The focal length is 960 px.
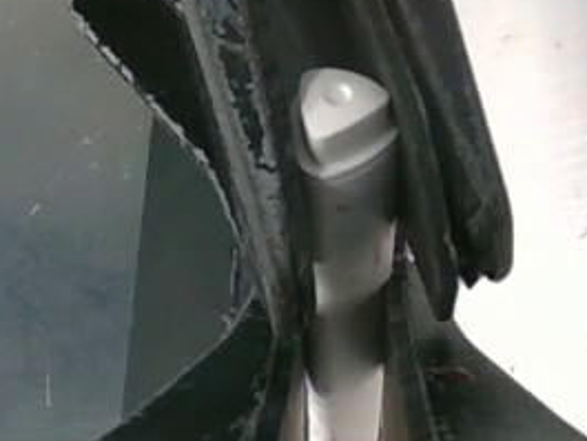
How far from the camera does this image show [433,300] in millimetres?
114

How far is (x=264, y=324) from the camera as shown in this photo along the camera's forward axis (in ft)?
0.374

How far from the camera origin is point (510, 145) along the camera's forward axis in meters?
0.327

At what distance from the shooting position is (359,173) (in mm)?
105

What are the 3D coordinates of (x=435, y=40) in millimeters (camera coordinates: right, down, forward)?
(16, -20, 105)

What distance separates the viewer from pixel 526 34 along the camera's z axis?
13.08 inches

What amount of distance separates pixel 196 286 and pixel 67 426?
0.334ft

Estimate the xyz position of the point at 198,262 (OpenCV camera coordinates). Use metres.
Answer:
(-0.041, 0.018, 0.424)

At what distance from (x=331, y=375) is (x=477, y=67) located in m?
0.233

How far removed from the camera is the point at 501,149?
329 mm

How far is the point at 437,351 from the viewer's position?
104mm

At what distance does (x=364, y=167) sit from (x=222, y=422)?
0.108 ft

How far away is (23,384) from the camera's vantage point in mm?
498

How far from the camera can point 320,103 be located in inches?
4.10

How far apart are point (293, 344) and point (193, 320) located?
1.024 feet

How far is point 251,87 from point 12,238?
46.2 cm

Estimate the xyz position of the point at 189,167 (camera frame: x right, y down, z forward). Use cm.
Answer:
(-4.7, -2.5, 44.5)
